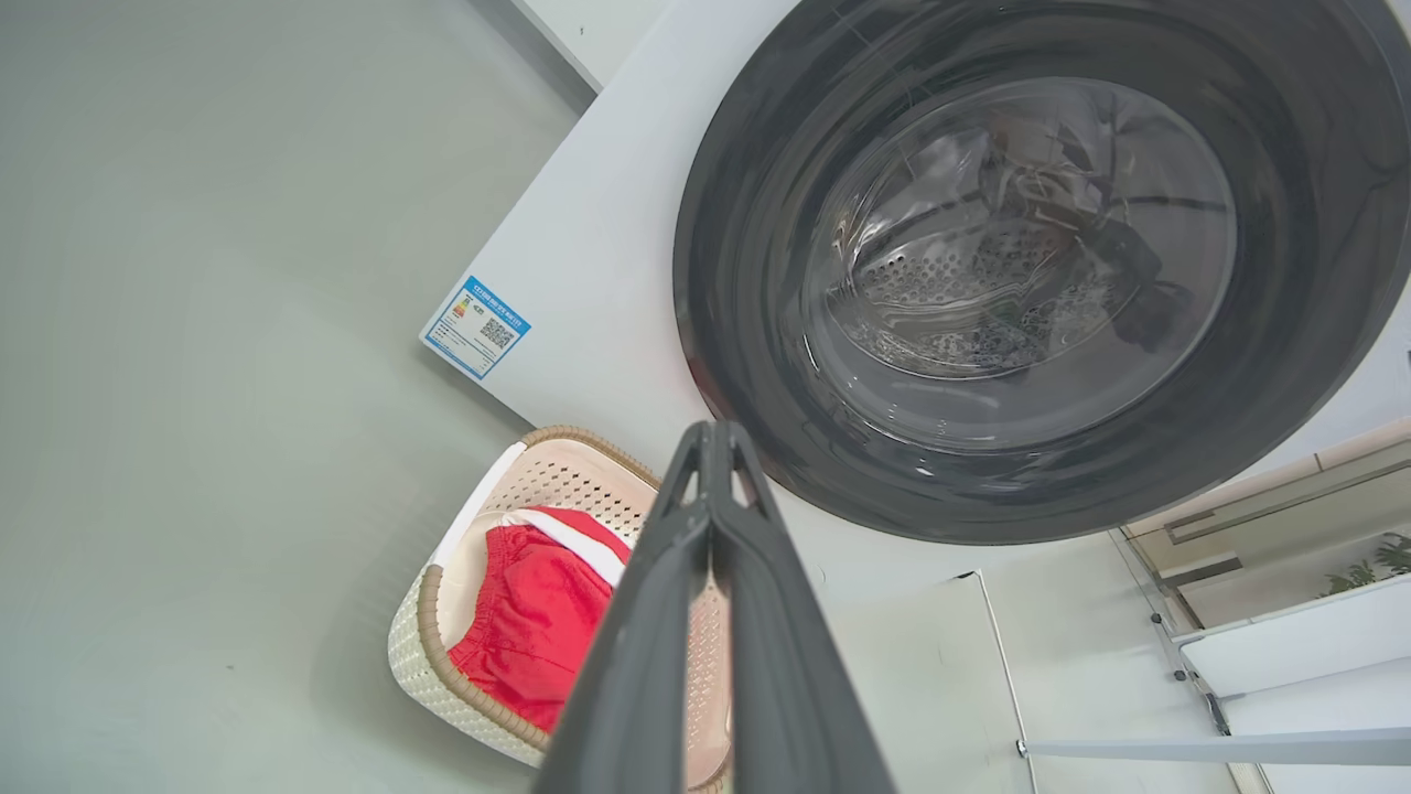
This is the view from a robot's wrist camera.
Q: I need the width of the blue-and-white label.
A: ~6.9 cm
